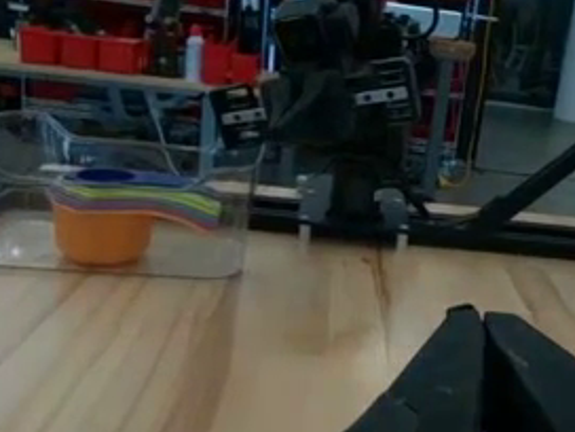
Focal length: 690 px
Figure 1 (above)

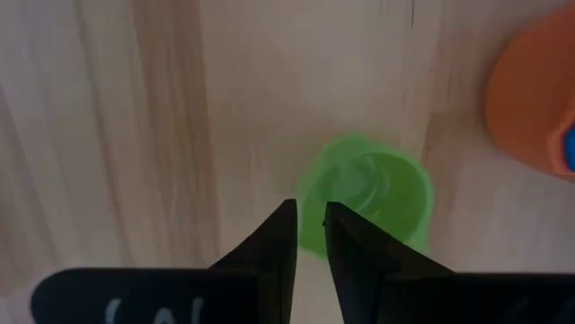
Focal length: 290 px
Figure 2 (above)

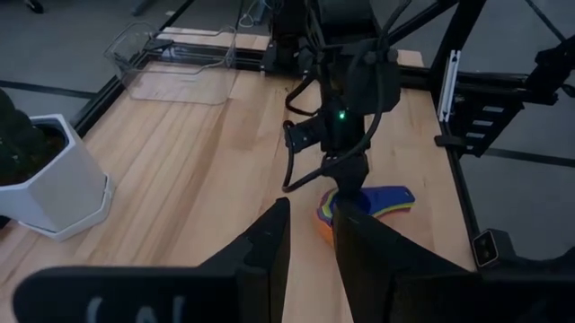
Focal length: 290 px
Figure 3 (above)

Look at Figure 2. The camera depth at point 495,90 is five inches.
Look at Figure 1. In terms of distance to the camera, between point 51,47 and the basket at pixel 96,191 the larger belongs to point 51,47.
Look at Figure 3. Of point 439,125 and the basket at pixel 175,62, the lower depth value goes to point 439,125.
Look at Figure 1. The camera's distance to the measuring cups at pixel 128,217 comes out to twenty-five inches.
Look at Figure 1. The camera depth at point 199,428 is seventeen inches.
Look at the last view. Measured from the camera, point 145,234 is eighteen inches away.
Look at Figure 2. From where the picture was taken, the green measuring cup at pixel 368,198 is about six inches away.
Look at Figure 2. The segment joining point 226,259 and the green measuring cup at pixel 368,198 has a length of four inches.
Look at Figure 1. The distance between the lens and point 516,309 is twenty-four inches.
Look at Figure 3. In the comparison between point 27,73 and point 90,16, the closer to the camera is point 27,73.
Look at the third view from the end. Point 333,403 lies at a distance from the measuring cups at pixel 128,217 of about eleven inches.
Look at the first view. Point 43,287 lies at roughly twenty-four inches from the camera.
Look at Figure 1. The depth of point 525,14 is one hundred eighty-six inches.
